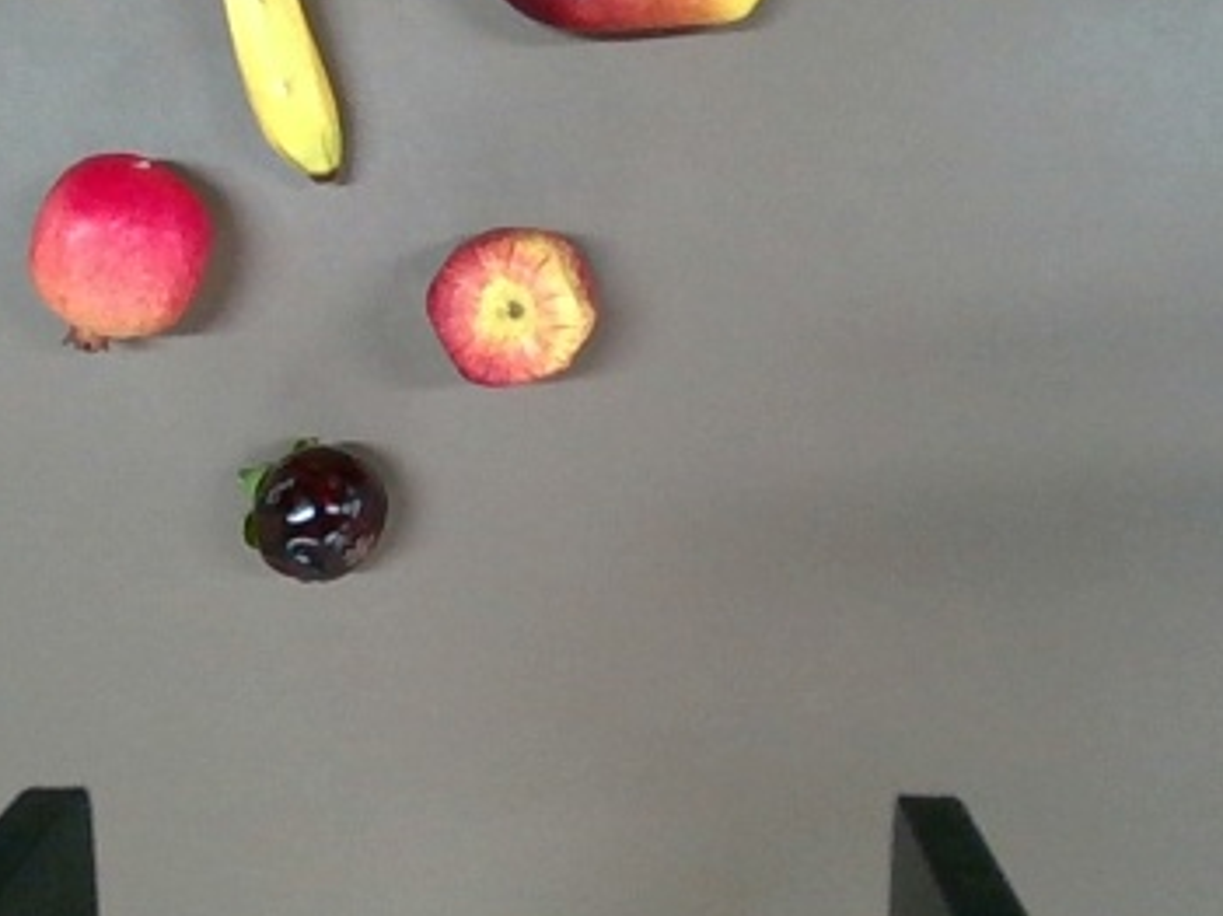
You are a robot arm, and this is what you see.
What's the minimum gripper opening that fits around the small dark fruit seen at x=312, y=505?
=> 6.0 centimetres
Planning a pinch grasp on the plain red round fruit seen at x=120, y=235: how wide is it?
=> 7.2 centimetres
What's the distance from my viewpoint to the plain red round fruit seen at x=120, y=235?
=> 56.2 centimetres
